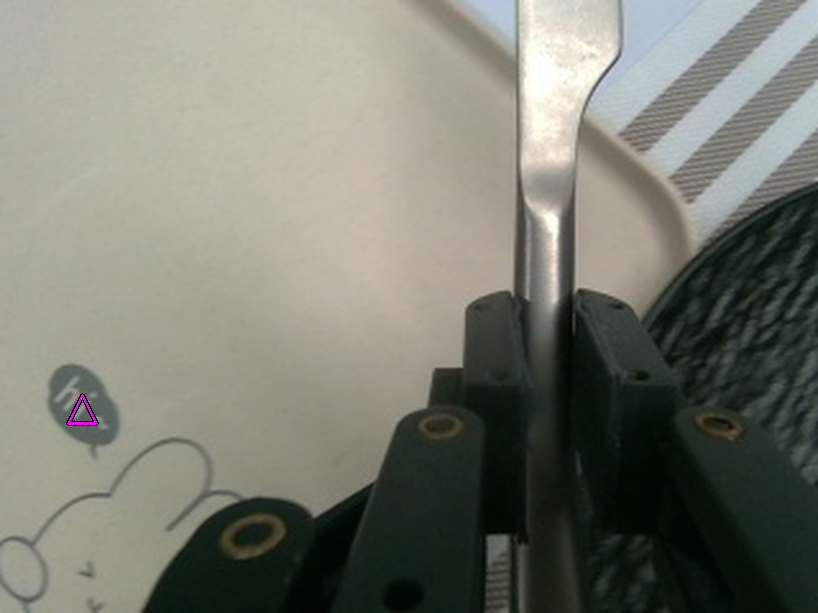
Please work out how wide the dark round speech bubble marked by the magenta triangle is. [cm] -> 2
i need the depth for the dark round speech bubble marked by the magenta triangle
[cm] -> 18
